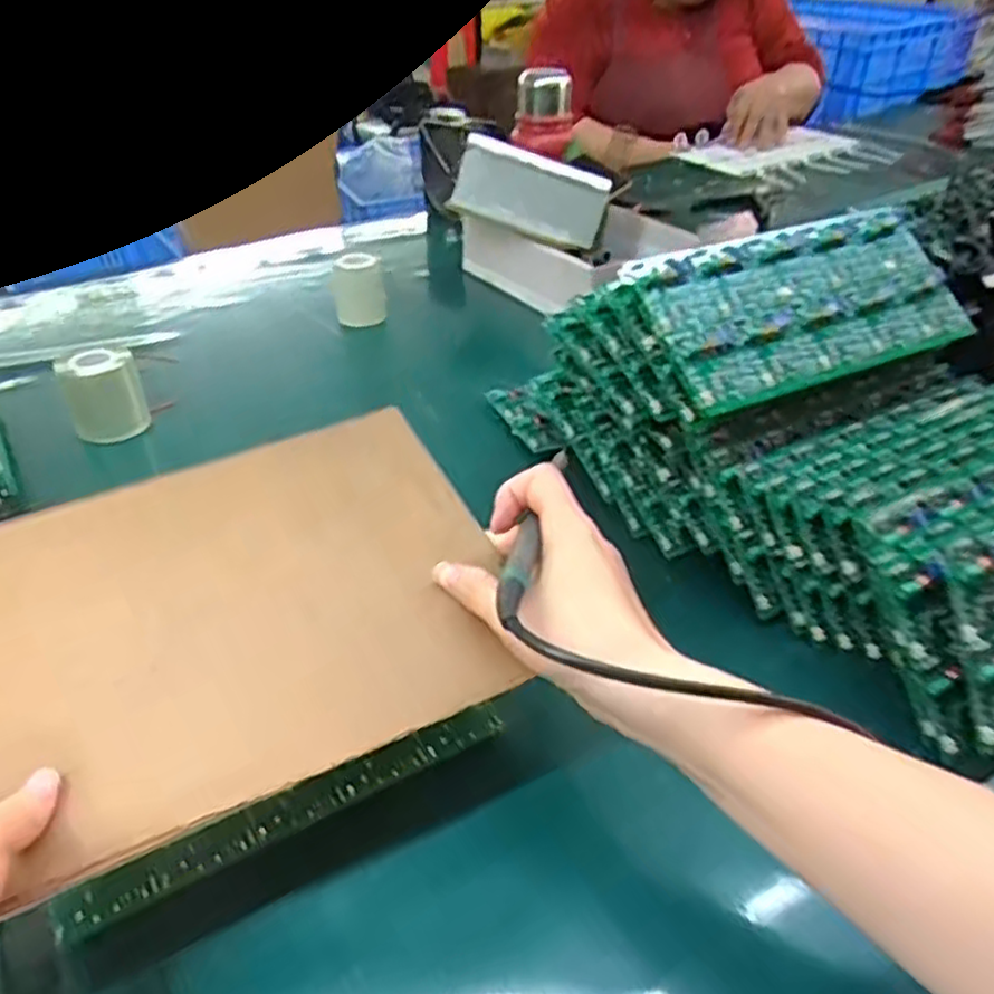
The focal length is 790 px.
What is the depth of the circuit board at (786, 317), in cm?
48.5
